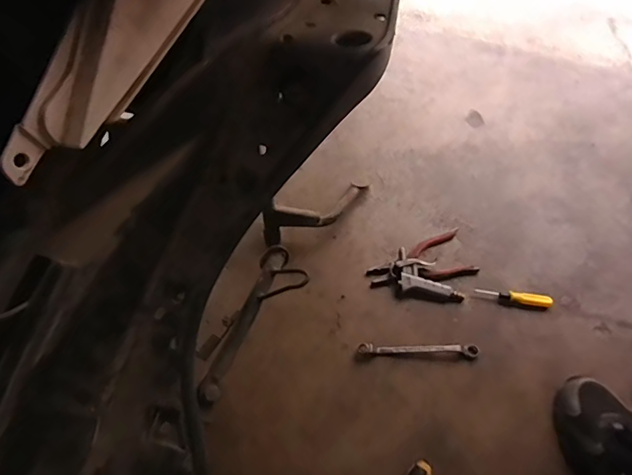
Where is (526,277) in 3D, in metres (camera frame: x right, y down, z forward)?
(0.376, 0.072, 0.791)

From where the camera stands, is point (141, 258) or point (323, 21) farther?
point (323, 21)

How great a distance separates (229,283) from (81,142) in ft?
1.797

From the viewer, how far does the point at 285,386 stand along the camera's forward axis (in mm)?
699

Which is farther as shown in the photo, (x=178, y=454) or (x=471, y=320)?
(x=471, y=320)

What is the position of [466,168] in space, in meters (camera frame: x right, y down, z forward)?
(0.314, -0.143, 0.921)

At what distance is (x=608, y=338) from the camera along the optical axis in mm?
745

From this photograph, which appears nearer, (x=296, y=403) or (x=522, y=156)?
(x=296, y=403)

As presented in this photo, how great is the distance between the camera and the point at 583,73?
3.539 feet

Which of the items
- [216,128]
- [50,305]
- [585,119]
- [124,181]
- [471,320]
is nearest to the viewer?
[50,305]

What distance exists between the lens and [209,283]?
15.50 inches

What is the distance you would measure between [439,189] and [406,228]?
124 mm

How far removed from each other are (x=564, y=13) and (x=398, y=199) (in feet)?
3.041

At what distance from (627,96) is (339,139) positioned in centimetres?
69.8

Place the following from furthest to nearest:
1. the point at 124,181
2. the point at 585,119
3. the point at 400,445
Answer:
1. the point at 585,119
2. the point at 400,445
3. the point at 124,181

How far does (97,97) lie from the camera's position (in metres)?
0.252

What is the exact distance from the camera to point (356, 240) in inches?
32.33

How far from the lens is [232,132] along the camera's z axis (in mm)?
390

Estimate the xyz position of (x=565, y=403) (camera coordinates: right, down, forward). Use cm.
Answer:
(37.4, 24.8, 66.4)

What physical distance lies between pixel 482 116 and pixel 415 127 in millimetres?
164

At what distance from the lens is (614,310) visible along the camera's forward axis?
0.774m

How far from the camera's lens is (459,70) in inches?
42.38

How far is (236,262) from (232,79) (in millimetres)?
455
